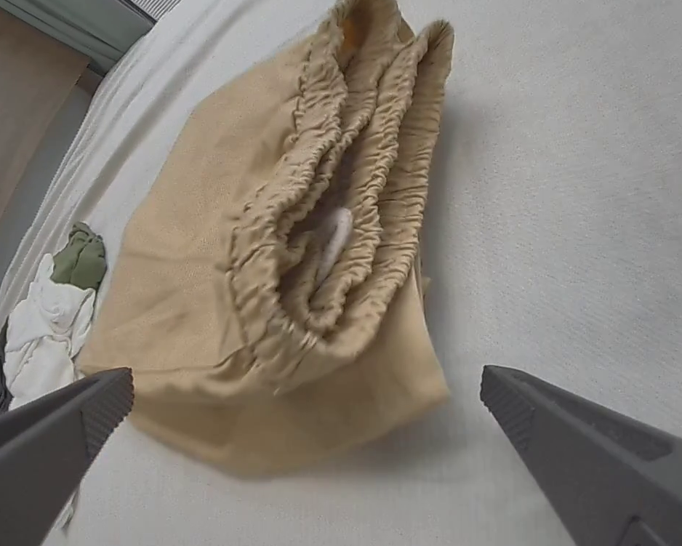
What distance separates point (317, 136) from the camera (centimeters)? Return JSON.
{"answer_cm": 12.1}
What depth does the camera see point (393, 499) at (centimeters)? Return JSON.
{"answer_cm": 12.7}
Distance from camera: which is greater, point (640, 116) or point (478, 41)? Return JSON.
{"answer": "point (478, 41)"}
